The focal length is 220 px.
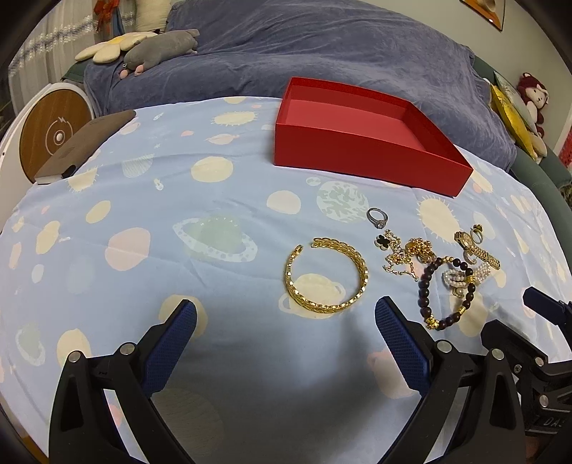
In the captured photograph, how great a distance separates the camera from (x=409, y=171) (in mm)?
209

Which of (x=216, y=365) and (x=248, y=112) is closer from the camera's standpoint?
(x=216, y=365)

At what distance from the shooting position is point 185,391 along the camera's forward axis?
9.7cm

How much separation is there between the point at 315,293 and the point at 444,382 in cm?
10.4

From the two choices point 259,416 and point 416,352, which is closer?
point 416,352

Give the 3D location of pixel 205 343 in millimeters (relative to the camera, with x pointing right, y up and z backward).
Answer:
(-50, -63, -117)

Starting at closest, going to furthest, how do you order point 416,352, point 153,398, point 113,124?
point 416,352 < point 153,398 < point 113,124

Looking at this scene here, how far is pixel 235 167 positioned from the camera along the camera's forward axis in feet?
0.71

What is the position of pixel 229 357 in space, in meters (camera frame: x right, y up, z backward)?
(-0.034, -0.069, -0.114)

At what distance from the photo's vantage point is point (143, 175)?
203 mm

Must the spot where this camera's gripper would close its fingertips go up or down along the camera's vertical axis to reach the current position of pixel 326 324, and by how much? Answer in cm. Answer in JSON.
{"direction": "down", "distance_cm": 1.8}

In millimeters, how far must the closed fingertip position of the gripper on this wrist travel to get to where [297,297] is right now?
9

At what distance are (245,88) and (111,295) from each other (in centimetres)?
79.6

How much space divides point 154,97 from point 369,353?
103.5 centimetres

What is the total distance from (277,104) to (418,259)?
1.097ft

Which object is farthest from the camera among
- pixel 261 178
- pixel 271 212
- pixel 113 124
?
pixel 113 124

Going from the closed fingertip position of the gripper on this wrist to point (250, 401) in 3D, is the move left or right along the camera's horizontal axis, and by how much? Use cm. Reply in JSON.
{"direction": "left", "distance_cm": 2.0}

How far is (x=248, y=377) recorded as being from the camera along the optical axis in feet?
0.35

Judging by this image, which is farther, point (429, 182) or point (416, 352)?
point (429, 182)

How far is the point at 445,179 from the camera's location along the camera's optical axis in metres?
0.21

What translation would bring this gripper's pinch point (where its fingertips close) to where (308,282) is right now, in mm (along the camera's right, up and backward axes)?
(15, 6, -18)

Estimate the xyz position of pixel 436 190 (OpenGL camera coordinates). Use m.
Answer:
(0.183, 0.061, -0.222)

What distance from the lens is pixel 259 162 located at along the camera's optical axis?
22.4 centimetres

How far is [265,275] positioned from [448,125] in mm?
986

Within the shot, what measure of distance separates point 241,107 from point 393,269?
1.083 ft

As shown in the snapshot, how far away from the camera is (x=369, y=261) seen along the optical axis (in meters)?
0.16

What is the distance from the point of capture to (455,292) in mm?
149
